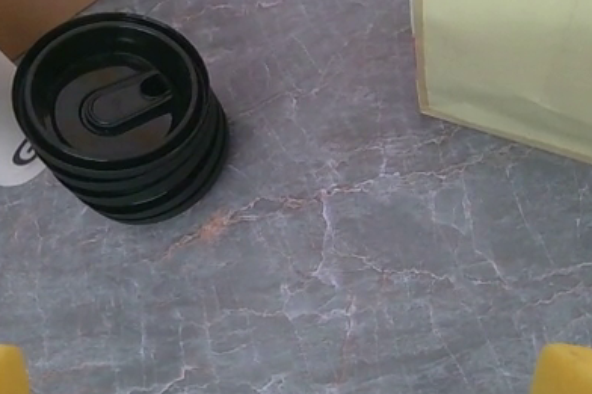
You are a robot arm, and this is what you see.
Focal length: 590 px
[request] The lids at <120, 116> width? Report lengths in m. No need to be exact. Leave out the unit.
[reply] 0.09
[request] depth from camera for the lids at <120, 116>
Report lengths in m. No need to be exact. Leave out the unit.
[reply] 0.29
